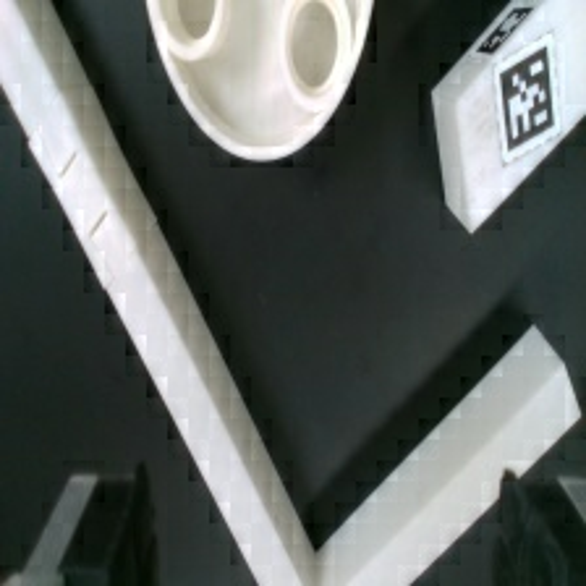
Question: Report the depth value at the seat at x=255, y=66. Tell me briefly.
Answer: Depth: 202 mm.

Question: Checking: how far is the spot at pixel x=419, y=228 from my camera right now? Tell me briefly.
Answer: About 228 mm from the camera.

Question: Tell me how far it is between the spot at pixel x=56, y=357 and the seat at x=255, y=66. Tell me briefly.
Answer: About 156 mm apart.

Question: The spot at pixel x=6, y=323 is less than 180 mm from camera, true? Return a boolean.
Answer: false

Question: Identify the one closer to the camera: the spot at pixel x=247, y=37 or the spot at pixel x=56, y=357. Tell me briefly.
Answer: The spot at pixel x=247, y=37 is closest.

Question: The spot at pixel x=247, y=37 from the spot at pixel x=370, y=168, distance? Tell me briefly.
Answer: Close to 74 mm.

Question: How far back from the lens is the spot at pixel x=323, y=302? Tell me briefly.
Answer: Roughly 237 mm.

